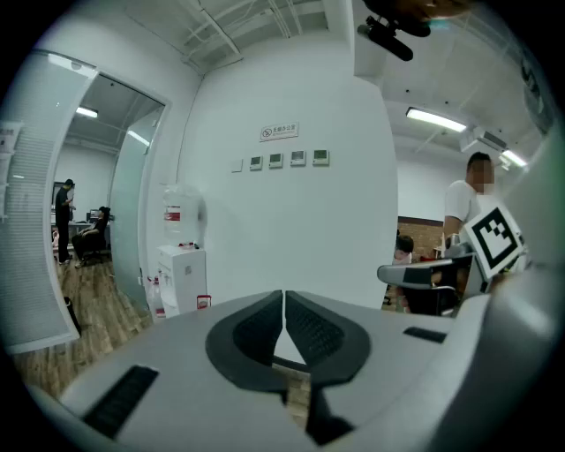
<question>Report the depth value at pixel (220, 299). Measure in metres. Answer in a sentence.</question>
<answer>Seen from the camera, pixel (220, 299) lies at a depth of 0.929 metres.</answer>
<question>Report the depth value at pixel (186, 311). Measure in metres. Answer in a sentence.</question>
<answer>Seen from the camera, pixel (186, 311) lies at a depth of 0.771 metres.</answer>
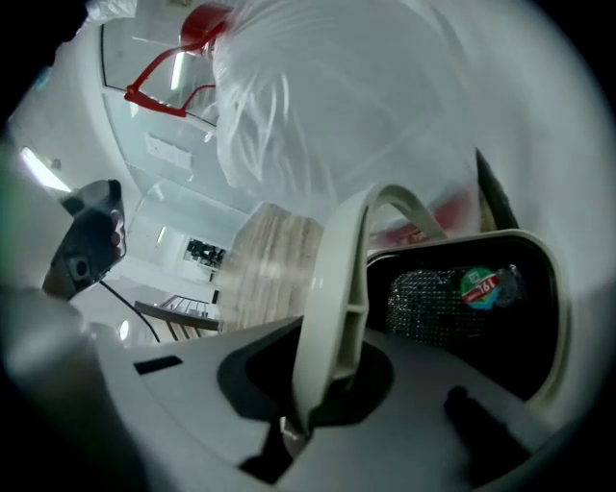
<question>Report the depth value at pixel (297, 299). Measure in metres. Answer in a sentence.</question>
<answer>Seen from the camera, pixel (297, 299) lies at a depth of 0.613 metres.</answer>
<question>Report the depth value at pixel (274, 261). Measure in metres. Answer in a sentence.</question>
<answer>Seen from the camera, pixel (274, 261) lies at a depth of 0.922 metres.</answer>
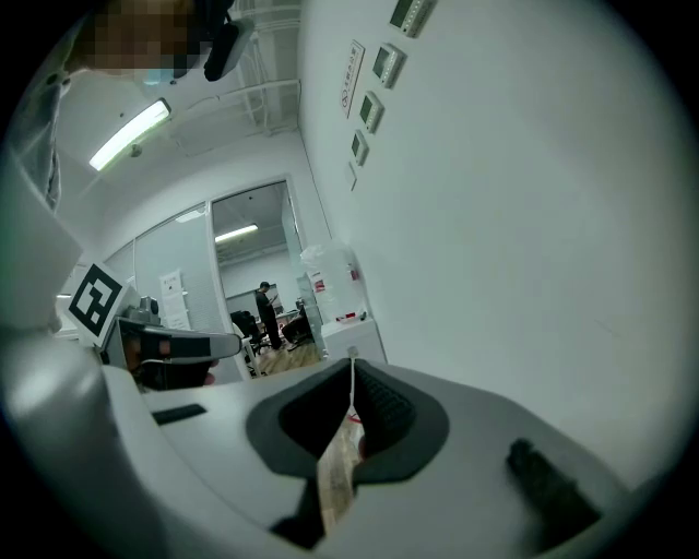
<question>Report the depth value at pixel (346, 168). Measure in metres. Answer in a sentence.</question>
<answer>Seen from the camera, pixel (346, 168) lies at a depth of 0.616 metres.</answer>
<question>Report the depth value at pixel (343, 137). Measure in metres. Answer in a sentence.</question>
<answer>Seen from the camera, pixel (343, 137) lies at a depth of 0.546 metres.</answer>
